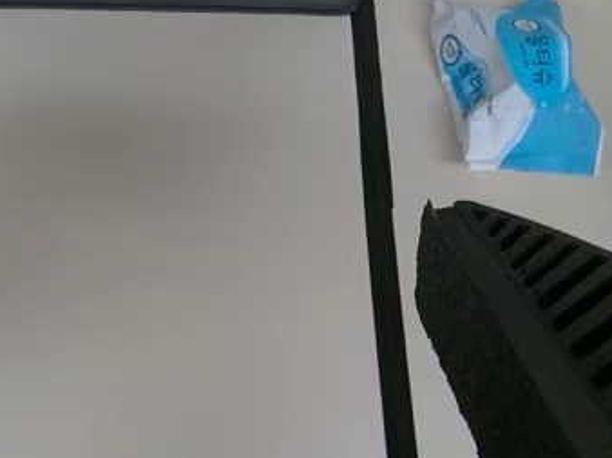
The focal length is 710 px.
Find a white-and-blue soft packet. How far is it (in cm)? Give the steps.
Location: (524, 116)
Endpoints: (451, 104), (571, 70)
Apparent size = √((571 − 451)² + (104 − 70)²) = 125 px
Physical size ≈ 7.9 cm
Distance from the camera = focal length × physical size ÷ apparent size = 710 × 7.9 ÷ 125 = 44.9 cm
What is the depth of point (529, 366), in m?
0.078
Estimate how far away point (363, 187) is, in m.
0.476
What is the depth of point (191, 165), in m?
0.480
